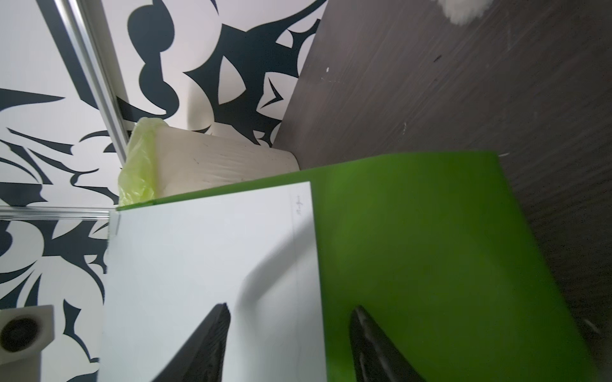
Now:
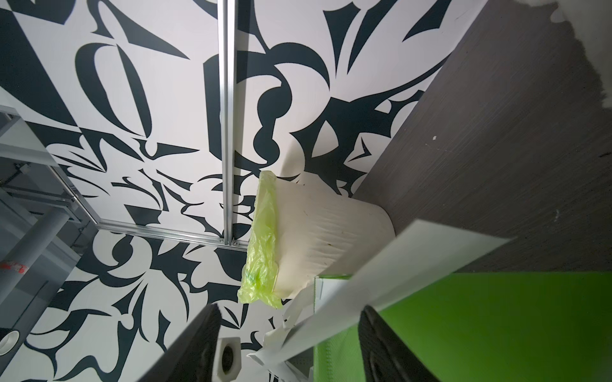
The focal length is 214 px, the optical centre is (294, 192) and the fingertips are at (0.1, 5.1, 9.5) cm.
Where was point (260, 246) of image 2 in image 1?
[132, 202]
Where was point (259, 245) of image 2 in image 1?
[130, 200]
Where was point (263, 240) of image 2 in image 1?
[136, 194]
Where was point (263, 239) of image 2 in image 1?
[135, 194]
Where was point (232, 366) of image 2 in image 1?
[34, 338]
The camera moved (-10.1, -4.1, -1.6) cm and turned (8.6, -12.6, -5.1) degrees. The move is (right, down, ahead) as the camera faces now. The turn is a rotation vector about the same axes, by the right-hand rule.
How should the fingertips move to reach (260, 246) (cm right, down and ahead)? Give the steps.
In image 1: (132, 202)
Lens distortion: small
Corrected for the turn = (132, 202) rotated by (-8.6, 12.6, 5.1) degrees = (193, 220)
Parallax in x = 193 − 260 = -67 px
Pixels from centre = 193 − 294 = -101 px
Depth = (focal length × move right − pixels from centre × move ahead) ÷ parallax = (214 × (-10.1) − (-101) × (-1.6)) ÷ (-67) = (-2161.4 − 161.6) ÷ (-67) = -2323 ÷ (-67) = 34.7 cm
Right of the camera ≈ -5.5 cm
Down from the camera ≈ 8.1 cm
From the fingertips = (right, down, depth) − fingertips = (-5.5, 8.1, 34.7) − (0.1, 5.1, 9.5) = (-5.6, 3.0, 25.2) cm
Between the fingers? no
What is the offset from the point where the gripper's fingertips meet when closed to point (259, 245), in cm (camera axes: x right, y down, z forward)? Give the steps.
In image 1: (130, 200)
Lens distortion: small
Corrected for the turn = (130, 200) rotated by (-8.6, 12.6, 5.1) degrees = (192, 218)
Parallax in x = 192 − 259 = -67 px
Pixels from centre = 192 − 294 = -102 px
Depth = (focal length × move right − pixels from centre × move ahead) ÷ parallax = (214 × (-10.1) − (-102) × (-1.6)) ÷ (-67) = (-2161.4 − 163.2) ÷ (-67) = -2324.6 ÷ (-67) = 34.7 cm
Right of the camera ≈ -5.7 cm
Down from the camera ≈ 7.9 cm
From the fingertips = (right, down, depth) − fingertips = (-5.7, 7.9, 34.7) − (0.1, 5.1, 9.5) = (-5.8, 2.8, 25.2) cm
Between the fingers? no
